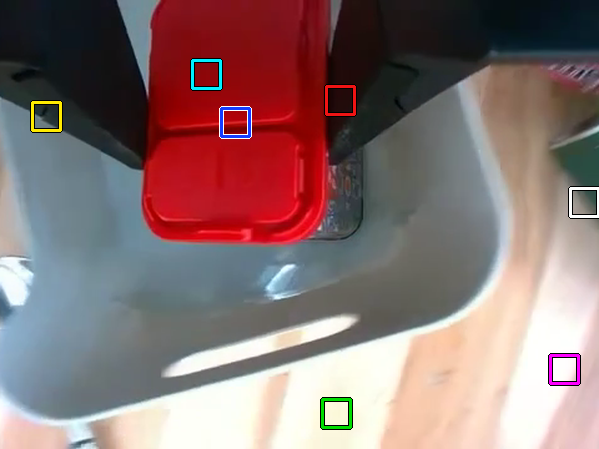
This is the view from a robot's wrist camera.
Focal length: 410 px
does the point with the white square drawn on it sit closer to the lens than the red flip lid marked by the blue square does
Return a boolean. false
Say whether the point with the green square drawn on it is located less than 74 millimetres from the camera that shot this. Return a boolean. false
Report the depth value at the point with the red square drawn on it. around 86 millimetres
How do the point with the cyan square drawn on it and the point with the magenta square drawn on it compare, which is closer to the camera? the point with the cyan square drawn on it
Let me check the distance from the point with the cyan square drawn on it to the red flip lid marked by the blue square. around 14 millimetres
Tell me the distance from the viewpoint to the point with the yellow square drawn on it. around 72 millimetres
